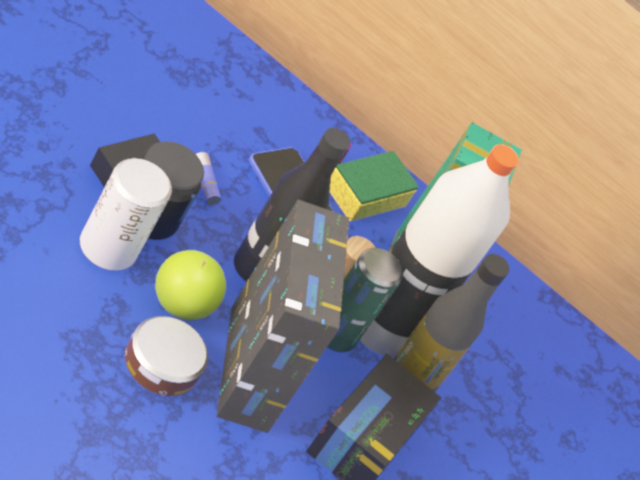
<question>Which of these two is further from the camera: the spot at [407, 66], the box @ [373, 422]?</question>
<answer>the spot at [407, 66]</answer>
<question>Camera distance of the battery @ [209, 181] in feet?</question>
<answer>about 8.2 feet</answer>
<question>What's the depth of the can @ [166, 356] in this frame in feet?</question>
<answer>about 7.5 feet</answer>
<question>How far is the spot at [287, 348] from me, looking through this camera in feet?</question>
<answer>about 7.2 feet</answer>
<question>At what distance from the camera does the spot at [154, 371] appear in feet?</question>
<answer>about 7.4 feet</answer>
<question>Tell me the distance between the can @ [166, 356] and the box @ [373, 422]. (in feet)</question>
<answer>about 0.8 feet</answer>
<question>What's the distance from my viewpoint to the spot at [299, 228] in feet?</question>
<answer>about 7.4 feet</answer>
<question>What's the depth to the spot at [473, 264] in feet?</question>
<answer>about 7.7 feet</answer>
